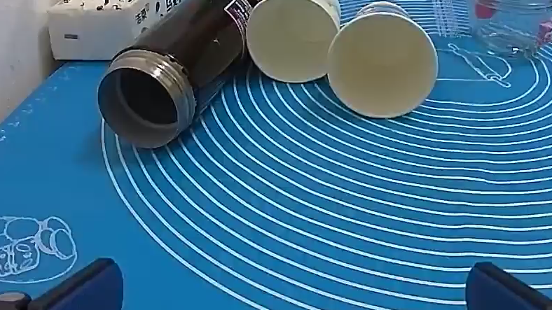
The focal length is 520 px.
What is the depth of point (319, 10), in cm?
35.9
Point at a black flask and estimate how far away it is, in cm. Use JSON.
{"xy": [153, 89], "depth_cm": 29.5}
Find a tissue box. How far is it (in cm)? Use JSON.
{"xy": [99, 23], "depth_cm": 42.4}
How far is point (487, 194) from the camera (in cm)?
26.8
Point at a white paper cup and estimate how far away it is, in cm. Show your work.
Location: (383, 64)
Edge pixels: (343, 26), (420, 103)
Size in pixels = √((420 − 343)² + (103 − 26)²) = 109 px
True size ≈ 7.0 cm
Distance from the camera = focal length × true size / size in pixels = 520 × 7.0 / 109 = 33.4 cm
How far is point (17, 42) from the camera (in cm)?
40.6
